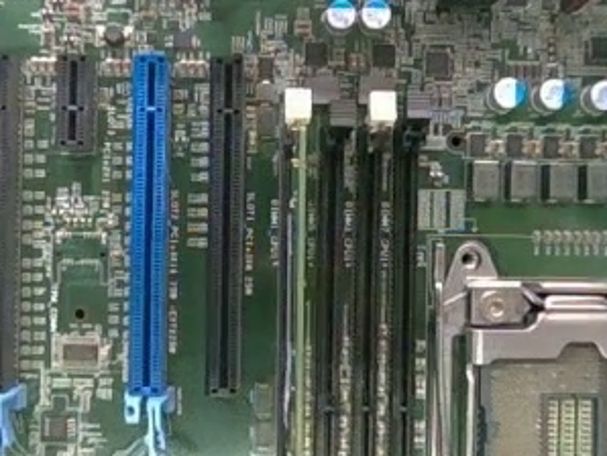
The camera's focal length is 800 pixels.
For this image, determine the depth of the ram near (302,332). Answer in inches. 8.7 in
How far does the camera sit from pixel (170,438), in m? 0.219 m
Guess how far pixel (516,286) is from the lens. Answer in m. 0.222 m
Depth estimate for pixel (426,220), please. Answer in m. 0.223 m
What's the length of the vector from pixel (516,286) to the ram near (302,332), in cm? 6.0 cm
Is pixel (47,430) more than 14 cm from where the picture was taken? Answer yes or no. yes
